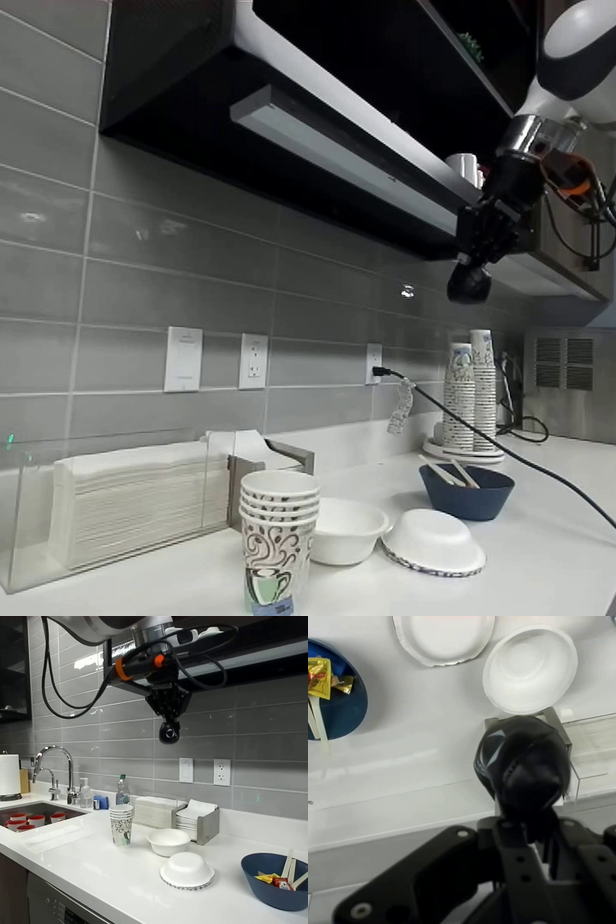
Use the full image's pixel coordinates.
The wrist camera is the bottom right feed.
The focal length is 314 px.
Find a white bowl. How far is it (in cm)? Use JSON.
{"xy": [529, 667], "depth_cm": 54.8}
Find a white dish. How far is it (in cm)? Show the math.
Pixel: (446, 635)
Edge pixels: (399, 641), (488, 641)
Span in the image = 488 - 399 = 89 px
Physical span ~ 13.7 cm
Distance = focal length * physical span / span in the image = 314 * 13.7 / 89 = 48.3 cm
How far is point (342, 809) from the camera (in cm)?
74.5
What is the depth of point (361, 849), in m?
0.687
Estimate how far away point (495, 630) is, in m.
0.499
